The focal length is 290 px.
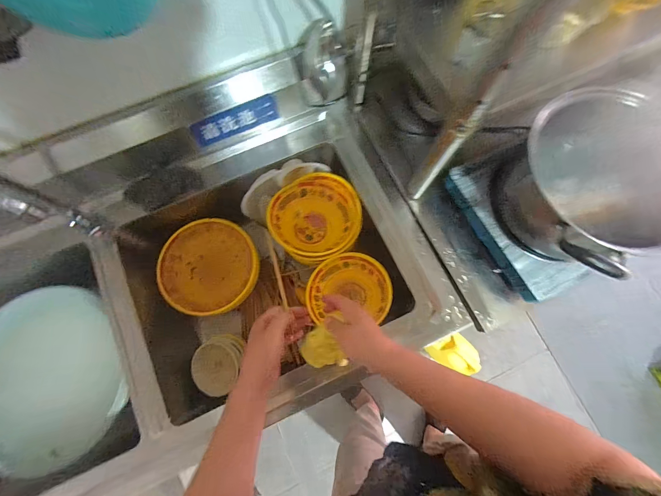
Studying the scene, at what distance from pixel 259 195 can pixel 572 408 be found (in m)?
1.489

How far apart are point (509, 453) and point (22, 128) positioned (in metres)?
0.849

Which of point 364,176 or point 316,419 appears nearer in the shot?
point 364,176

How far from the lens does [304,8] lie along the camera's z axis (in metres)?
0.496

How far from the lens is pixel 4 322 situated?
66.6 centimetres

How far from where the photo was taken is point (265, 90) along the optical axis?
570mm

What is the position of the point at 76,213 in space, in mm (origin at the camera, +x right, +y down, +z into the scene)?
(-491, -66, 562)

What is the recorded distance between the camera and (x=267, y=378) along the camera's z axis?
1.331ft

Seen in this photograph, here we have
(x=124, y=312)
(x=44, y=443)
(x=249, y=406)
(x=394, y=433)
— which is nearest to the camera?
(x=249, y=406)

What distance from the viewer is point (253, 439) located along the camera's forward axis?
1.290 feet

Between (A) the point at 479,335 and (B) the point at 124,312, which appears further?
(A) the point at 479,335

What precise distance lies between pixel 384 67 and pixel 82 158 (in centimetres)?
66.7

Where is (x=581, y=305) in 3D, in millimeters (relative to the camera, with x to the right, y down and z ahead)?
(1107, 256, 1281)

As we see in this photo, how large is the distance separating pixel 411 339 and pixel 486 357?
0.892m

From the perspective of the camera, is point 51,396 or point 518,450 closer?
point 518,450

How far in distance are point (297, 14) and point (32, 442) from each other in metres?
1.146

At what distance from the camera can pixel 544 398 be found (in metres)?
1.195

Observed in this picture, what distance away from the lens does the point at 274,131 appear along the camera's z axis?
0.649m

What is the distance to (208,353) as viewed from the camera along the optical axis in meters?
0.641

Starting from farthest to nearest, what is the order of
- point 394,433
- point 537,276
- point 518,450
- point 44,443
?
point 394,433 > point 44,443 > point 537,276 > point 518,450

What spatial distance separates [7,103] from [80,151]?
151 millimetres

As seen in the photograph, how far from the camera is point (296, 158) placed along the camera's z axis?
0.678 m

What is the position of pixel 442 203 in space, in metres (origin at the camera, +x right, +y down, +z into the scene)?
(0.229, -0.091, 0.590)
